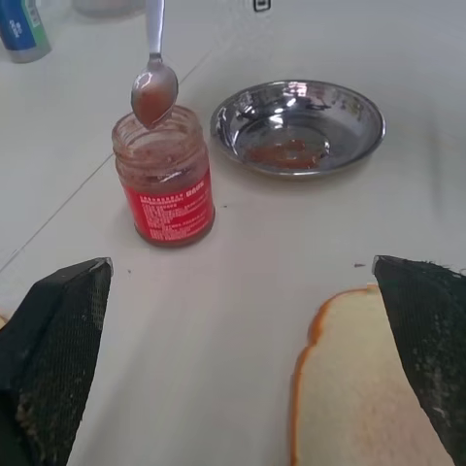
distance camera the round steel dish 0.339 metres.
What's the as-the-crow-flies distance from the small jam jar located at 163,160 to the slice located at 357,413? 0.155 metres.
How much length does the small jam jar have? 0.077 metres.
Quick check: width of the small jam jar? 0.052 metres.
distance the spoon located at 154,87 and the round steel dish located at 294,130 0.162 metres.
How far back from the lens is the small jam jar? 0.208 metres.
